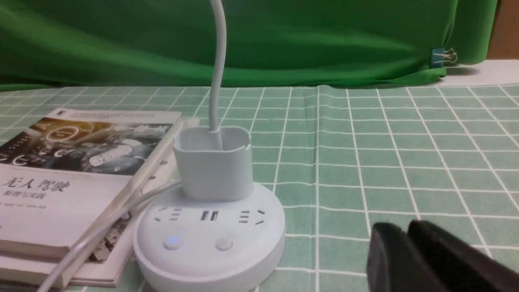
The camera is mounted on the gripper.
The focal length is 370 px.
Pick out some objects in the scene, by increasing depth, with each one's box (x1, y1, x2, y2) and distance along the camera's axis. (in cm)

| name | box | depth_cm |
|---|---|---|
| round white power strip | [133, 183, 285, 292] | 30.1 |
| white power adapter | [37, 0, 285, 292] | 31.3 |
| book | [0, 118, 199, 288] | 32.9 |
| book | [0, 108, 180, 258] | 38.1 |
| black binder clip | [431, 48, 458, 69] | 63.3 |
| green cloth | [0, 0, 496, 90] | 64.9 |

